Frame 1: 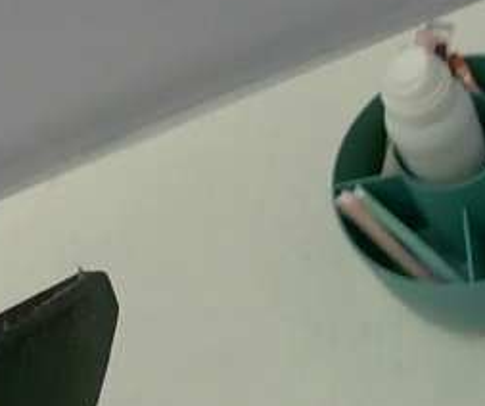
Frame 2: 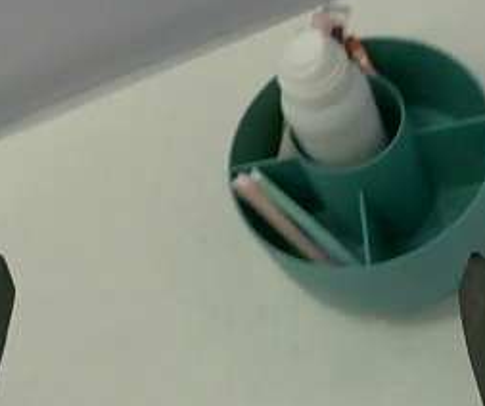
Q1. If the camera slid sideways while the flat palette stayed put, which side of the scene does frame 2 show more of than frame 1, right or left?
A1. Right

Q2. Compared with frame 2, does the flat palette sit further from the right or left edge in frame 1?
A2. Left

